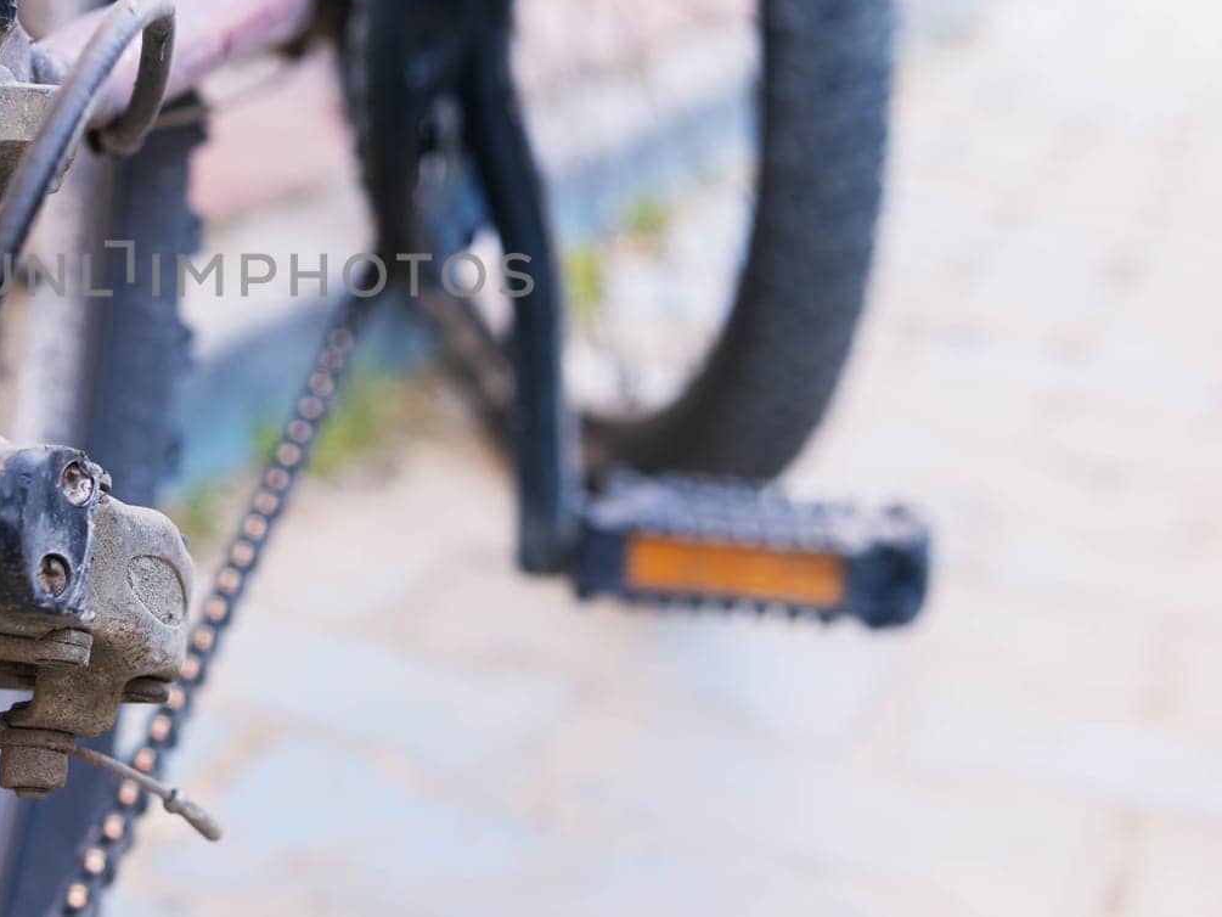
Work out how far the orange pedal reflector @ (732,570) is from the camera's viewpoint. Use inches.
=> 29.2 inches
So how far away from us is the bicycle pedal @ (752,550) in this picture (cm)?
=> 73.6 centimeters
